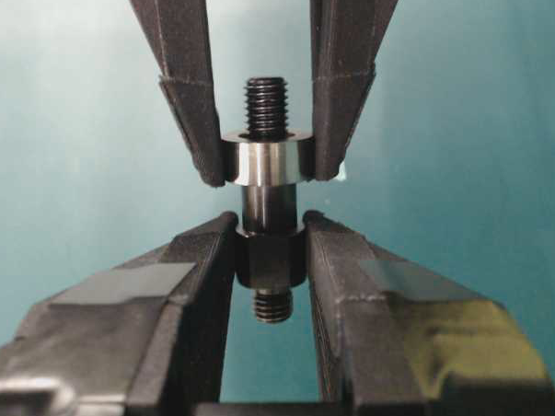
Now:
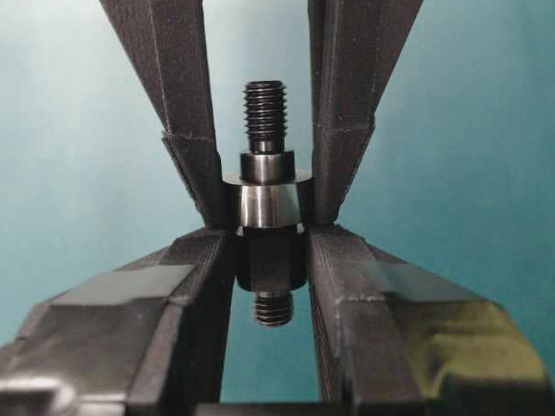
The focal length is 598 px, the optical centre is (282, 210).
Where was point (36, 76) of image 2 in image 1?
[41, 83]
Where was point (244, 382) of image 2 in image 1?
[244, 384]
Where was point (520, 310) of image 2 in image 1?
[516, 314]
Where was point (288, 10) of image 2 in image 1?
[289, 22]
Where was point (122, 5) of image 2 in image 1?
moved
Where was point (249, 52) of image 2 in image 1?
[251, 63]
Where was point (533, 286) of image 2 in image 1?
[528, 291]
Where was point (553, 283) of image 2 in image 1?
[548, 289]
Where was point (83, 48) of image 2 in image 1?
[88, 56]
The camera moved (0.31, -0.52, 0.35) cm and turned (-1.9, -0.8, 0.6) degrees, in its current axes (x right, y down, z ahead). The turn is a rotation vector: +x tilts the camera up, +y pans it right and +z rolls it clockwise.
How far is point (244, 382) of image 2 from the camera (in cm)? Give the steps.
Match in image 1: (244, 384)
Lens distortion: small
Without the rotation = (244, 384) rotated by (1.9, 0.8, -0.6) degrees = (254, 363)
Disparity in y = 363 - 382 = -19 px
Pixels from centre = 363 - 210 = 153 px
Depth = (focal length * move down - pixels from centre * move ahead) / disparity = (598 * (-0.52) - 153 * 0.35) / (-19) = (-310.96 - 53.55) / (-19) = -364.51 / (-19) = 19.2 cm
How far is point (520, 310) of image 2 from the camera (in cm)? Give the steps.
Match in image 1: (516, 314)
Lens distortion: small
Without the rotation = (516, 314) rotated by (1.9, 0.8, -0.6) degrees = (525, 292)
Disparity in y = 292 - 310 = -18 px
Pixels from centre = 292 - 210 = 82 px
Depth = (focal length * move down - pixels from centre * move ahead) / disparity = (598 * (-0.52) - 82 * 0.35) / (-18) = (-310.96 - 28.7) / (-18) = -339.66 / (-18) = 18.9 cm
